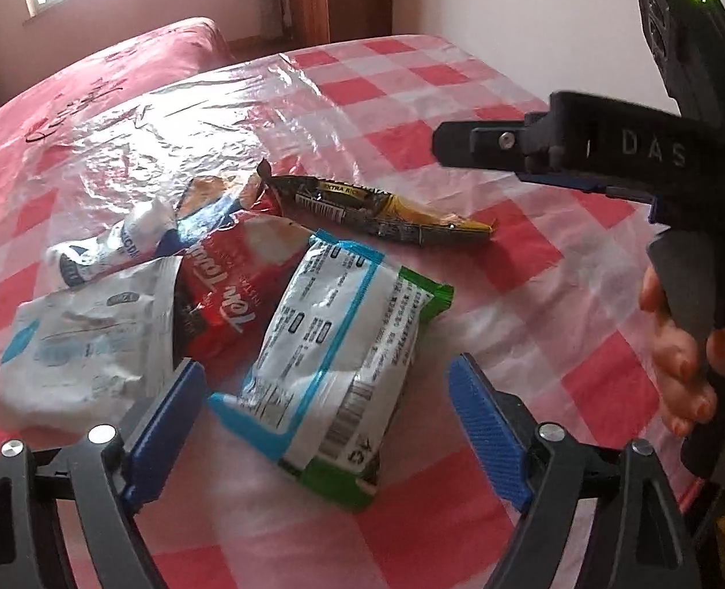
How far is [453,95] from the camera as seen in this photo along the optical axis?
0.304 metres

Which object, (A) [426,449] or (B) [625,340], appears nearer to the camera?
(A) [426,449]

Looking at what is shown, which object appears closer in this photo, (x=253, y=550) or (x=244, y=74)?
(x=253, y=550)

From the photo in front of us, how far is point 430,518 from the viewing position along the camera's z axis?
122 mm

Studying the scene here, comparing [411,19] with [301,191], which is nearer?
[301,191]

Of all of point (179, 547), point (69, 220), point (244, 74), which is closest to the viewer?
point (179, 547)

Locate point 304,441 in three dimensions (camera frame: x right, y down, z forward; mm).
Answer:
(-19, 53, 117)

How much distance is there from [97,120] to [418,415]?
475 millimetres

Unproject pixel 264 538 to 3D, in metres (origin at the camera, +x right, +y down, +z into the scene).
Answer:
(-0.037, 0.101, 0.115)

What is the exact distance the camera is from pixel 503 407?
86 mm

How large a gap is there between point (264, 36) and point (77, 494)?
2718 millimetres

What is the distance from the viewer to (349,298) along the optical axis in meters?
0.144

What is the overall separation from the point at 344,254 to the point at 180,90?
0.355 meters

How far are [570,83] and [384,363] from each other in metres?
0.889

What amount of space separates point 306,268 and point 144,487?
0.364 ft

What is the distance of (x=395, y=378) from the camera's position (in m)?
0.131

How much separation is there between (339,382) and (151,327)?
0.088 meters

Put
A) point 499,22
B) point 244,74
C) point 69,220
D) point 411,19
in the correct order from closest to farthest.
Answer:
point 69,220, point 244,74, point 499,22, point 411,19

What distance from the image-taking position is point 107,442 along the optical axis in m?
0.060

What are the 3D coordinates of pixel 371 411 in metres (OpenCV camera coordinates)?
(0.004, 0.042, 0.123)

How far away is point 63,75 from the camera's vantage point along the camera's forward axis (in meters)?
0.854

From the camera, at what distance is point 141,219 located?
168mm

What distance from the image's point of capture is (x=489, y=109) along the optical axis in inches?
11.47
